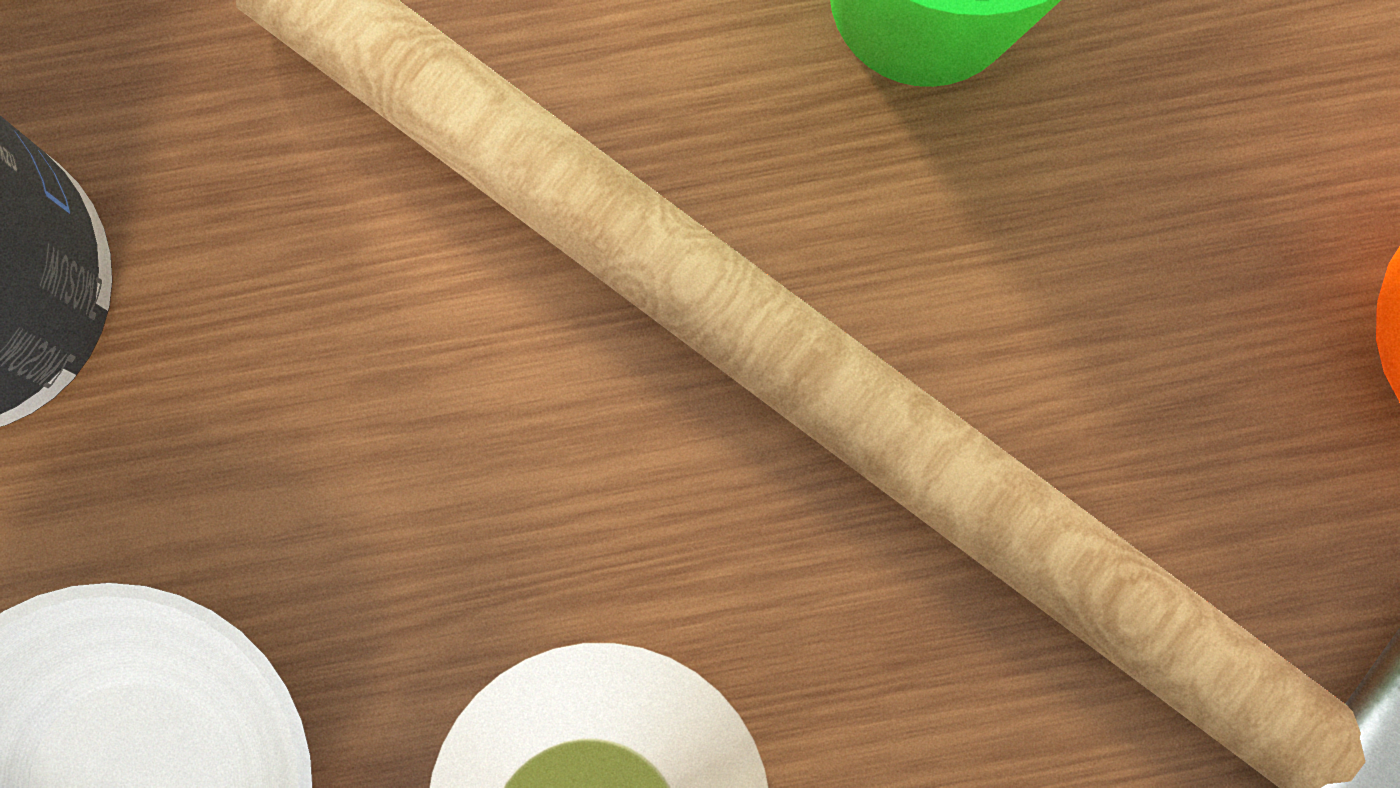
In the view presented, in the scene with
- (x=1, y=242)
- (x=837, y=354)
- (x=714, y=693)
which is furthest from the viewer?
(x=837, y=354)

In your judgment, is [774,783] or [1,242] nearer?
[1,242]

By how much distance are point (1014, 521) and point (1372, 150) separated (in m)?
0.134

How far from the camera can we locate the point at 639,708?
412 mm

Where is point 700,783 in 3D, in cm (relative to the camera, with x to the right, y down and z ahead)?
(0.0, 6.6, 40.7)

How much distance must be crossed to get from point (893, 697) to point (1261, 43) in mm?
185

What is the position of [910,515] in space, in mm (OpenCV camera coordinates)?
(51, 29, 574)

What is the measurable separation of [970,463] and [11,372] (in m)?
0.218

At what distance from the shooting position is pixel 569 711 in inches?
16.08

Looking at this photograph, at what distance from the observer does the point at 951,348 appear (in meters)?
0.579

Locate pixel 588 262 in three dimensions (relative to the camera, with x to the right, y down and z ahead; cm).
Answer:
(-2.6, -3.1, 56.3)

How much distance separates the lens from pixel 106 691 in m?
0.564

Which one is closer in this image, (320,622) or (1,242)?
(1,242)

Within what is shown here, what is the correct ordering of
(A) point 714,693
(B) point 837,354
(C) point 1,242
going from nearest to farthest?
(A) point 714,693 < (C) point 1,242 < (B) point 837,354

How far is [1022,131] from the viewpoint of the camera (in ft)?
1.921

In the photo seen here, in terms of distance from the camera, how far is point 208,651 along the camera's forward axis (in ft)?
1.811

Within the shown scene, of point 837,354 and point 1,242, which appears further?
point 837,354

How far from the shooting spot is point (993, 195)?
584 mm

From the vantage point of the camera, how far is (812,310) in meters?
0.561

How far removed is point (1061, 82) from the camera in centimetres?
58.7

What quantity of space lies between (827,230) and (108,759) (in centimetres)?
21.3

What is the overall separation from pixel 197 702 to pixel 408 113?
0.484 feet

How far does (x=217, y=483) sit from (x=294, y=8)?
0.377ft
